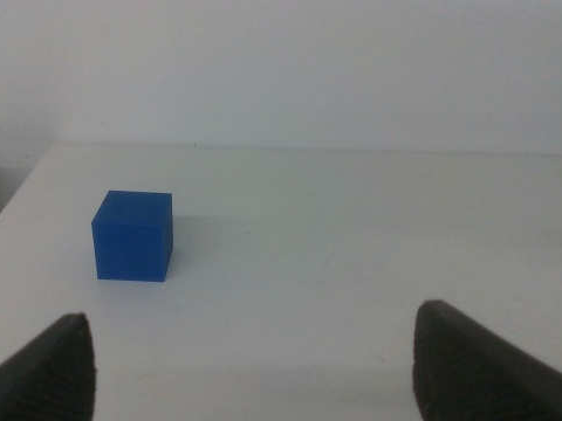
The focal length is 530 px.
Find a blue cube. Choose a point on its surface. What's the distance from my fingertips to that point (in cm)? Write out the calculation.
Where the fingertips would meet: at (263, 340), depth ≈ 11.9 cm
Blue cube: at (132, 221), depth ≈ 38.5 cm
Ahead = object depth - fingertip depth = 38.5 - 11.9 = 26.6 cm
Right of the fingertips ≈ -8.7 cm
Down from the fingertips ≈ -2.2 cm
Straight-line distance = √(ahead² + right² + down²) = √(26.6² + (-8.7)² + (-2.2)²) = 28.1 cm
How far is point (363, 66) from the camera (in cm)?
60.3
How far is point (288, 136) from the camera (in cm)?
64.4
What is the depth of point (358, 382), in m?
0.329
